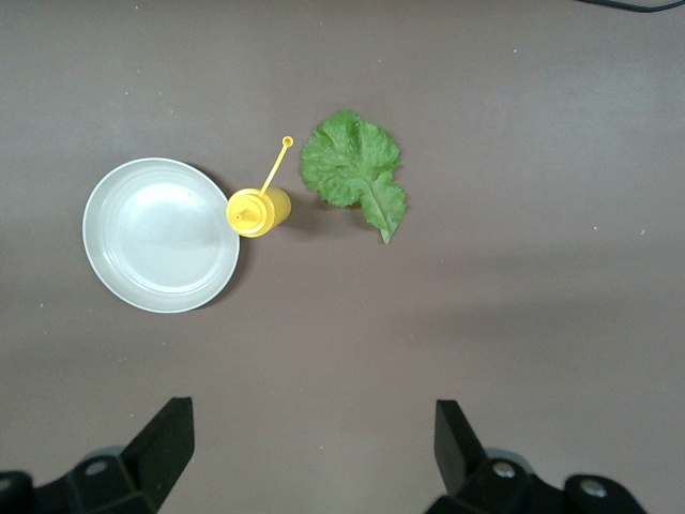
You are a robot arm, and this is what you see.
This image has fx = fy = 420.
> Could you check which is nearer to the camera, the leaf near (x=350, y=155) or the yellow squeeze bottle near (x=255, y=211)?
The yellow squeeze bottle
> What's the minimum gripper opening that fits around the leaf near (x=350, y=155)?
About 141 millimeters
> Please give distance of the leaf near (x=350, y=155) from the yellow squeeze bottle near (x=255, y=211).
About 170 millimeters
